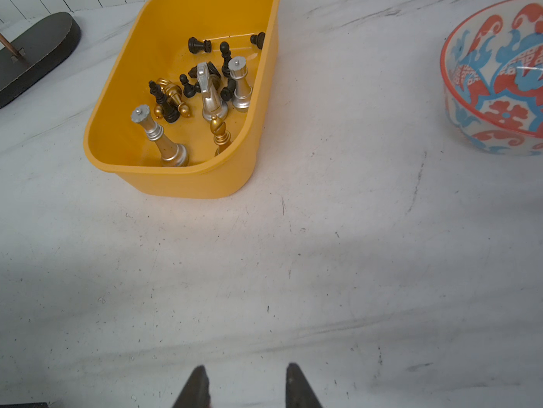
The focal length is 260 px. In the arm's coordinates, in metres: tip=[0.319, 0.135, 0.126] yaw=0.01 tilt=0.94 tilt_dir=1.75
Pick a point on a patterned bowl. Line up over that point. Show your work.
Patterned bowl: pixel (533, 60)
Spot straight below the gripper: (278, 375)
Gap right in the picture ≈ 0.214 m
Gap up in the picture ≈ 0.208 m
Picture right, in the arm's axes = (cos(yaw), sin(yaw)) = (cos(0.01), sin(0.01)) = (1.000, 0.010)
Picture up, in the arm's axes = (-sin(yaw), cos(yaw)) = (-0.010, 1.000)
Move = gap right × picture right + gap up × picture up = 0.214 × (1.000, 0.010) + 0.208 × (-0.010, 1.000) = (0.212, 0.210) m
New position = tip + move = (0.319, 0.135) + (0.212, 0.210) = (0.531, 0.345) m
Length of the move = √(0.212² + 0.210²) = 0.298 m
Already lined up (within 0.02 m)? 0.298 ≥ 0.02, so no
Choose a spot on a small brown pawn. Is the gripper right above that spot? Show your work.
Small brown pawn: pixel (222, 136)
Spot straight below the gripper: (278, 375)
Gap right in the picture ≈ -0.036 m
Gap up in the picture ≈ 0.179 m
Picture right, in the arm's axes = (cos(yaw), sin(yaw)) = (cos(0.01), sin(0.01)) = (1.000, 0.010)
Picture up, in the arm's axes = (-sin(yaw), cos(yaw)) = (-0.010, 1.000)
Move = gap right × picture right + gap up × picture up = -0.036 × (1.000, 0.010) + 0.179 × (-0.010, 1.000) = (-0.038, 0.179) m
New position = tip + move = (0.319, 0.135) + (-0.038, 0.179) = (0.281, 0.314) m
Length of the move = √((-0.038)² + 0.179²) = 0.183 m
Lined up (within 0.02 m)? 0.183 ≥ 0.02, so no
